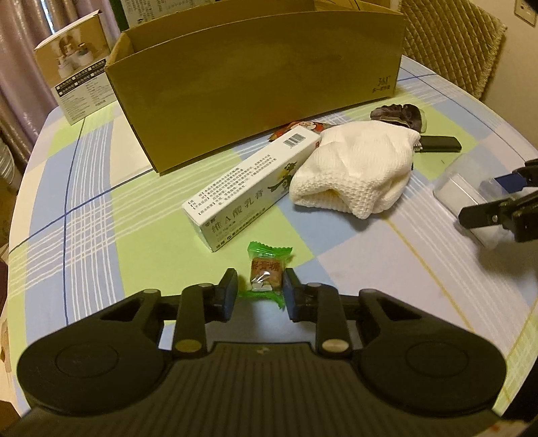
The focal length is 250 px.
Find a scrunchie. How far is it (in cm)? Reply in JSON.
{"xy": [400, 116], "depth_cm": 21.7}
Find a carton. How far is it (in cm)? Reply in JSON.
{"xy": [242, 192], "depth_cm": 17.6}
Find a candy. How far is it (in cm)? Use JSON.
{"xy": [267, 272], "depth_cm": 15.2}
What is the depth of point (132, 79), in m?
0.162
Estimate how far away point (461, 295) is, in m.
0.144
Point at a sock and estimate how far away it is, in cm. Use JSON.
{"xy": [353, 168], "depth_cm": 16.6}
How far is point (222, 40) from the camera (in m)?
0.170
